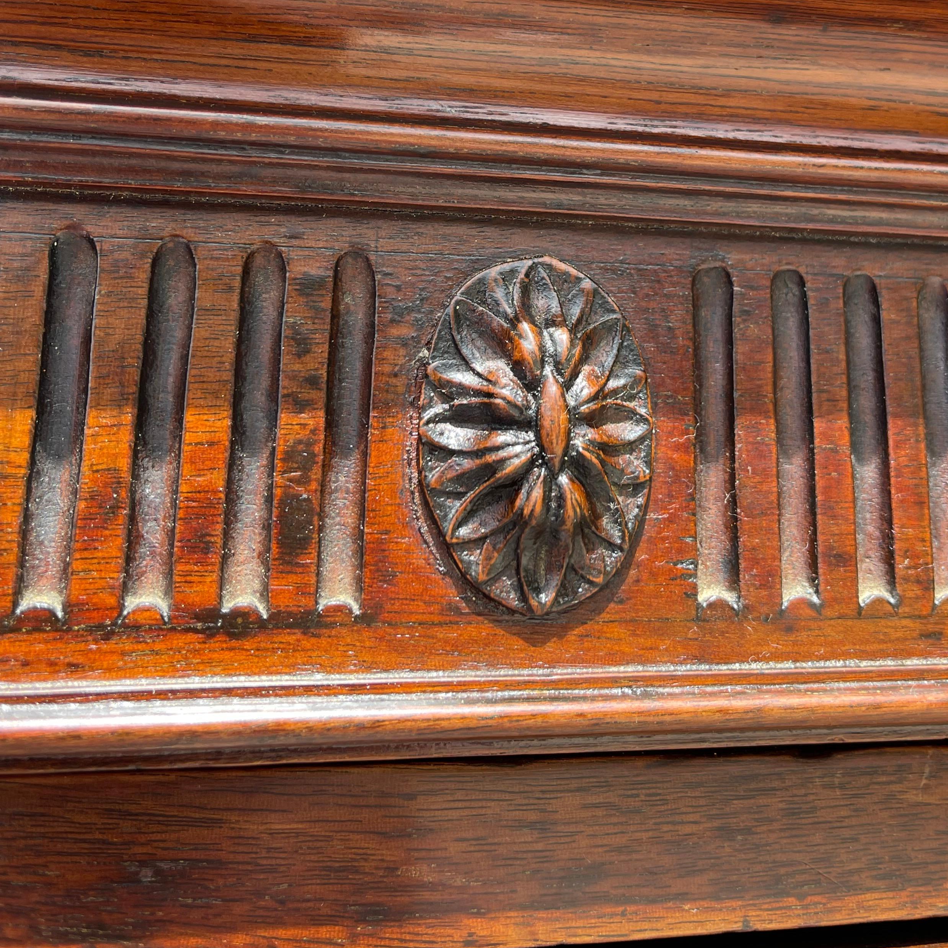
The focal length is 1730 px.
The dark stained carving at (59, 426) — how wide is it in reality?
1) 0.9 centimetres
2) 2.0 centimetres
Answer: 1) 0.9 centimetres
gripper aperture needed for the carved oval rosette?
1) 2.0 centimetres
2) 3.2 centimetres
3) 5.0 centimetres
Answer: 3) 5.0 centimetres
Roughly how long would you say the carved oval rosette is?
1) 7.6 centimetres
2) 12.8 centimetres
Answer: 1) 7.6 centimetres
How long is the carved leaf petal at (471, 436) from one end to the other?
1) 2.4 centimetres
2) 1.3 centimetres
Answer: 1) 2.4 centimetres
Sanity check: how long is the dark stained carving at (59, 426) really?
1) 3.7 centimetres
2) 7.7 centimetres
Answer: 2) 7.7 centimetres
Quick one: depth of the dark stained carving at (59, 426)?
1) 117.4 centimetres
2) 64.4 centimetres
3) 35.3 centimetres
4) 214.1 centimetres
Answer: 3) 35.3 centimetres
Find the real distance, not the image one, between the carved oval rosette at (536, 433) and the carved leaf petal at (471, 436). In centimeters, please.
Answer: 1.4 centimetres.
